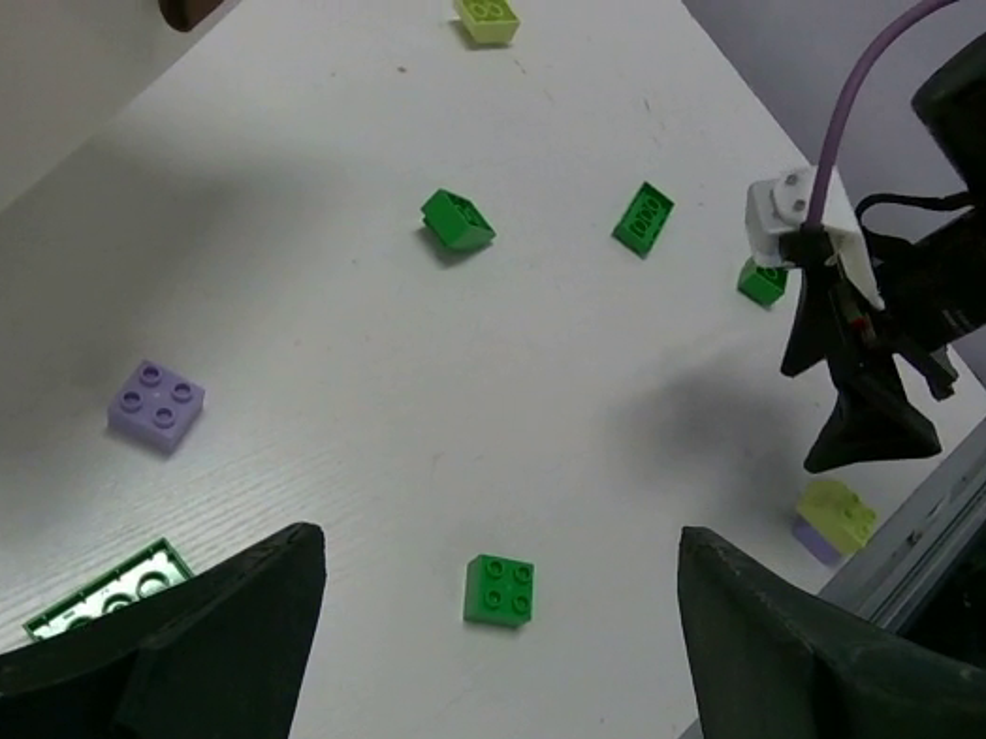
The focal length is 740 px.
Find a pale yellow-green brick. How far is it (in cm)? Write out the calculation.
Pixel: (832, 508)
Endpoints: (809, 485), (866, 542)
Apparent size = sqrt((866 - 809)^2 + (542 - 485)^2) = 81 px
Actual size ≈ 5.3 cm
Distance = focal length * actual size / apparent size = 740 * 5.3 / 81 = 48.4 cm
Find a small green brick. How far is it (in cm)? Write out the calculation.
Pixel: (497, 600)
Endpoints: (496, 625), (502, 560)
Apparent size = sqrt((502 - 496)^2 + (625 - 560)^2) = 65 px
Actual size ≈ 3.4 cm
Distance = focal length * actual size / apparent size = 740 * 3.4 / 65 = 38.7 cm
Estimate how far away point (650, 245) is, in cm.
56.4
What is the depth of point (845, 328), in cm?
37.1
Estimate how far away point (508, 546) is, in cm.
42.0
